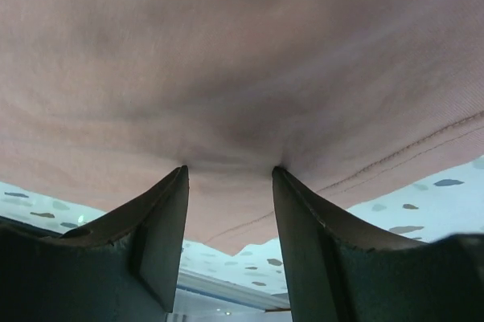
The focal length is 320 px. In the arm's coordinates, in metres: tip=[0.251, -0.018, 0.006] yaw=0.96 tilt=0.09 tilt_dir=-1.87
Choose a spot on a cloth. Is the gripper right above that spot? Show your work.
Cloth: at (131, 59)
Spot straight below the gripper: (230, 168)
Error right in the picture ≈ -0.032 m
Error up in the picture ≈ 0.063 m
Picture right, in the arm's axes = (cos(yaw), sin(yaw)) = (cos(0.96), sin(0.96)) = (0.574, 0.819)
Picture up, in the arm's axes = (-sin(yaw), cos(yaw)) = (-0.819, 0.574)
Move = error right × picture right + error up × picture up = -0.032 × (0.574, 0.819) + 0.063 × (-0.819, 0.574) = (-0.070, 0.010) m
Goal = tip + move = (0.251, -0.018) + (-0.070, 0.010) = (0.181, -0.008) m
Length of the move = √((-0.070)² + 0.010²) = 0.071 m
Lined up (within 0.02 m)? 0.071 ≥ 0.02, so no
